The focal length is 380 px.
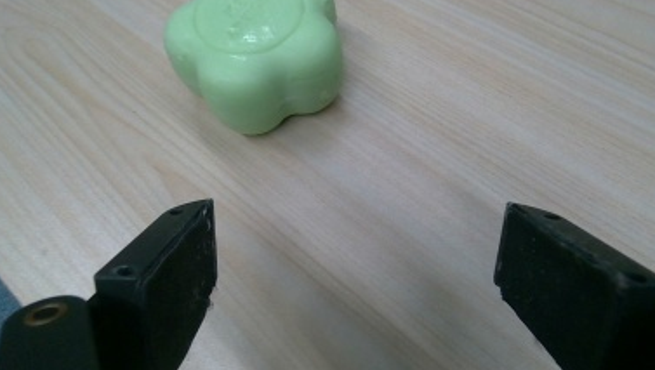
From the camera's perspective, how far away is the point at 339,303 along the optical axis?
0.414 feet

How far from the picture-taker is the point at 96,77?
168 mm

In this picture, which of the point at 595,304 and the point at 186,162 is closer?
the point at 595,304

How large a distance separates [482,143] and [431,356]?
0.079 m

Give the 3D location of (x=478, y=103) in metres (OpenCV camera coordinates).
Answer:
(0.060, -0.032, 0.152)

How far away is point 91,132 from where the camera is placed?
0.157 meters

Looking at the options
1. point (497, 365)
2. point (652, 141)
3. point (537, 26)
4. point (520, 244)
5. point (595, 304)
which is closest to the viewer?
point (595, 304)

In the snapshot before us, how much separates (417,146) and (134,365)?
0.117 meters

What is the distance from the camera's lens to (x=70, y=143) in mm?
155

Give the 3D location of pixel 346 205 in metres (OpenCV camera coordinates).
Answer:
(0.007, 0.008, 0.139)

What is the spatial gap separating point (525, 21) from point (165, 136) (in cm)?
16.0

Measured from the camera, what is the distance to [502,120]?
0.148 metres

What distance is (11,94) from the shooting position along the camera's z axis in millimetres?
167

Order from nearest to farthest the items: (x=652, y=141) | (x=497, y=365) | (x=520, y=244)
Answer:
(x=520, y=244) < (x=497, y=365) < (x=652, y=141)

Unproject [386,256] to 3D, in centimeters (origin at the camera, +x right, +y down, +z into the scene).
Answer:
(2.0, 2.5, 13.1)

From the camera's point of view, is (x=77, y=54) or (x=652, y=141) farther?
(x=77, y=54)

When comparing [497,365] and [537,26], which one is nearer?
[497,365]

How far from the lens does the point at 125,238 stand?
138 millimetres

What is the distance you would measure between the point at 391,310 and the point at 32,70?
0.624 ft

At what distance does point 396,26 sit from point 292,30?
6.3 centimetres

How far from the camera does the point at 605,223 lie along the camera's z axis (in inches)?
5.18

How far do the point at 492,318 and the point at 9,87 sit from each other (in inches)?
8.73

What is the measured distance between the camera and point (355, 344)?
0.397 feet
